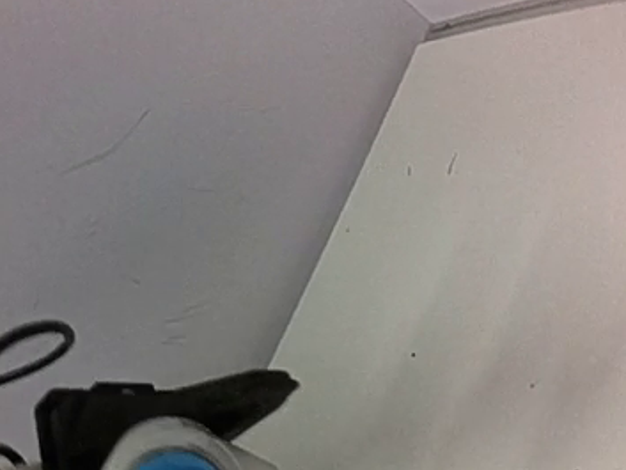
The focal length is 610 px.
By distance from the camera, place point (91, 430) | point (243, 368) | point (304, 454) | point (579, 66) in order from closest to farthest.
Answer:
point (91, 430) < point (579, 66) < point (304, 454) < point (243, 368)

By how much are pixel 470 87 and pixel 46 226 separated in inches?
18.48

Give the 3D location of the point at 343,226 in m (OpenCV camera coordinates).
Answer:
(0.035, -0.010, 0.712)

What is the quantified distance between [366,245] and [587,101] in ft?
0.911

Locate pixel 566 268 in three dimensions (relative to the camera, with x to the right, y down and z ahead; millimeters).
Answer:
(192, 22, 438)

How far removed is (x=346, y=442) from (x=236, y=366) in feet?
0.676

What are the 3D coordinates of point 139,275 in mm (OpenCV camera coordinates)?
(-184, 42, 629)

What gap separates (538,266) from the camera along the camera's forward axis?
46.0 cm

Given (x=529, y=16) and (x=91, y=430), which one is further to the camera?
(x=529, y=16)

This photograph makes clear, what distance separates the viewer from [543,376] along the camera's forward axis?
407 mm

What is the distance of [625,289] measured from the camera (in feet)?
1.272

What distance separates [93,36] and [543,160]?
454 mm

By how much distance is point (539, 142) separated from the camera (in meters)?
0.522

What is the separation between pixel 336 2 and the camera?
28.70 inches

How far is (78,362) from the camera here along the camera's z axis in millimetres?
600

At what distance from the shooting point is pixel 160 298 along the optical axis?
0.641m

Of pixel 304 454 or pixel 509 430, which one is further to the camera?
pixel 304 454

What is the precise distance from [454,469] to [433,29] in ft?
1.924

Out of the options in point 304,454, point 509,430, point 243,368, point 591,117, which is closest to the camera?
point 509,430

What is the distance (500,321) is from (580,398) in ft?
0.338

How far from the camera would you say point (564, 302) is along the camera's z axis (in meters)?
0.424

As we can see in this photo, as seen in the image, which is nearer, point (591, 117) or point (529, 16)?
point (591, 117)

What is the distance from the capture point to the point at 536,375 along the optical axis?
1.355 ft
